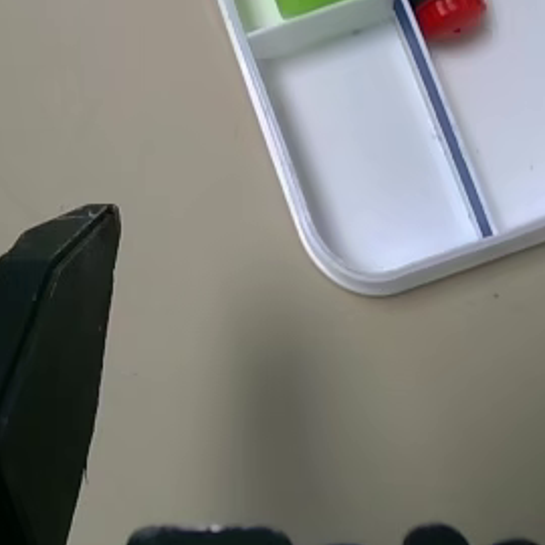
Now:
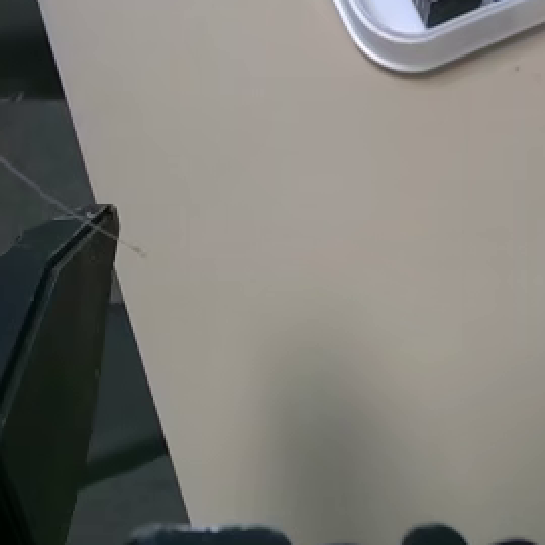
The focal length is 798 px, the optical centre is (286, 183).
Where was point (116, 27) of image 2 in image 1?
[22, 200]
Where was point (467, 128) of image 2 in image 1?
[431, 375]
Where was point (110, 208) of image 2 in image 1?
on the gripper
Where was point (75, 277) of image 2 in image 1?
on the gripper
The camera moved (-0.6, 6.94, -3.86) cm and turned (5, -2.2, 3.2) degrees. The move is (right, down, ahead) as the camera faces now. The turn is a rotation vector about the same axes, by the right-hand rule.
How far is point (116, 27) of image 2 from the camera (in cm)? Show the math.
Match in image 1: (22, 200)
Lens distortion: small
With the camera's turn undone = (22, 200) rotated by (-5, 2.2, -3.2) degrees = (57, 283)
Shift in y = 283 - 27 = 256 px
Pixels from centre = 283 - 183 = 100 px
Depth = (focal length × move down - pixels from centre × move ahead) / shift = (798 × 6.94 - 100 × (-3.86)) / 256 = (5538.12 - (-386)) / 256 = 5924.12 / 256 = 23.1 cm
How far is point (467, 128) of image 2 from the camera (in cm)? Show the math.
Match in image 1: (431, 375)
Lens distortion: small
With the camera's turn undone = (431, 375) rotated by (-5, 2.2, -3.2) degrees = (480, 443)
Shift in y = 443 - 128 = 315 px
Pixels from centre = 443 - 183 = 260 px
Depth = (focal length × move down - pixels from centre × move ahead) / shift = (798 × 6.94 - 260 × (-3.86)) / 315 = (5538.12 - (-1003.6)) / 315 = 6541.72 / 315 = 20.8 cm
